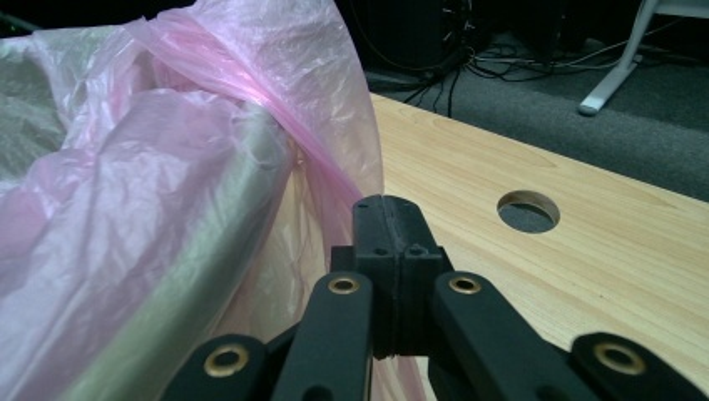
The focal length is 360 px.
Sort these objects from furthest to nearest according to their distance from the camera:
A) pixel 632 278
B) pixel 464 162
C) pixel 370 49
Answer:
pixel 370 49 → pixel 464 162 → pixel 632 278

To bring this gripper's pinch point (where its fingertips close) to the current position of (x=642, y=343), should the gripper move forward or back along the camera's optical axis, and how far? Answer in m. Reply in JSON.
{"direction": "forward", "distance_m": 0.113}

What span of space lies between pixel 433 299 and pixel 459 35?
179.3 cm

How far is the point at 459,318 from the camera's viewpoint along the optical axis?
62 millimetres

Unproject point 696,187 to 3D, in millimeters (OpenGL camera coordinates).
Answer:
(1015, 40, -1065)

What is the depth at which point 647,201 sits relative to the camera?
0.30 metres

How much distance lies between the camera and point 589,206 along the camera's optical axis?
30.2cm

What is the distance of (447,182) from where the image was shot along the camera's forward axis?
1.121 ft

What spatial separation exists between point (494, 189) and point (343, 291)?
0.29 m

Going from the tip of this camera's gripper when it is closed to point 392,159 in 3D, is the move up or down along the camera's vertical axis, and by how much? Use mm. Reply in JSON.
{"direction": "up", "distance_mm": 52}

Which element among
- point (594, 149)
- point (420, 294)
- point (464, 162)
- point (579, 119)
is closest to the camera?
point (420, 294)

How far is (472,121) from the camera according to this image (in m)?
1.43

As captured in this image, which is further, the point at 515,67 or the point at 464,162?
the point at 515,67

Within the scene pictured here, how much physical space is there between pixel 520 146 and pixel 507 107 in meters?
1.23

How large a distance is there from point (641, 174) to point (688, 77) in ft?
2.15

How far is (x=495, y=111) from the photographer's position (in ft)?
4.78

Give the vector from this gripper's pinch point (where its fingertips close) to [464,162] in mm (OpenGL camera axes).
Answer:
(100, 46, -245)

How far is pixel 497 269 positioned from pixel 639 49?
1775mm

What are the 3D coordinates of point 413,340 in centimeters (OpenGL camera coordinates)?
(1.4, -3.2, -8.2)

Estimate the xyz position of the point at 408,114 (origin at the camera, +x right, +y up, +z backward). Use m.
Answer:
(0.066, 0.103, -0.427)

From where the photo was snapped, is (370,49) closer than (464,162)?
No

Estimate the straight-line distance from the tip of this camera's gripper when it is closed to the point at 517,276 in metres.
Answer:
0.20

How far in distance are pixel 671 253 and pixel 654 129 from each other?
4.348 feet

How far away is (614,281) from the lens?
255mm

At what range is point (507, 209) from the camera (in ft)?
1.04

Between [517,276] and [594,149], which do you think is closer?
[517,276]

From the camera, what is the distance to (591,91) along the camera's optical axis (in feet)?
4.79
